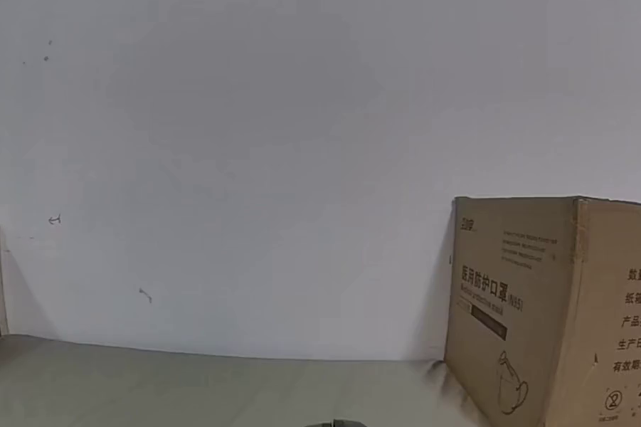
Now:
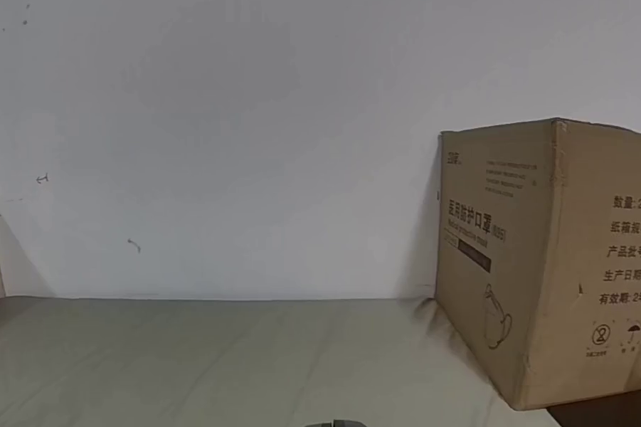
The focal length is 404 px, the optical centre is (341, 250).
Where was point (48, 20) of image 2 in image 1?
[70, 60]
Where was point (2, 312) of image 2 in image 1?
[6, 350]
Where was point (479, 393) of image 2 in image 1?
out of view
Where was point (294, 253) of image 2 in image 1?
[307, 313]
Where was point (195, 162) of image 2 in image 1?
[213, 217]
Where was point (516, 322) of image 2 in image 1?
[532, 390]
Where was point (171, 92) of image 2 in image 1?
[191, 145]
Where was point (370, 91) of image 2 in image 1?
[388, 155]
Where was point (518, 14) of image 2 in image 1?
[532, 81]
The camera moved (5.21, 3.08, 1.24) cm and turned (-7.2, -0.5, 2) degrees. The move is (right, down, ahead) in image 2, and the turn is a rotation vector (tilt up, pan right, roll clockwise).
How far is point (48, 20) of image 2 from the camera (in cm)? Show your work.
Match in image 1: (70, 60)
Lens distortion: too large to triangulate
Depth ≈ 94.7 cm
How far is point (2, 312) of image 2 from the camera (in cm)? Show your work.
Match in image 1: (6, 350)
Lens distortion: too large to triangulate
Depth ≈ 98.3 cm
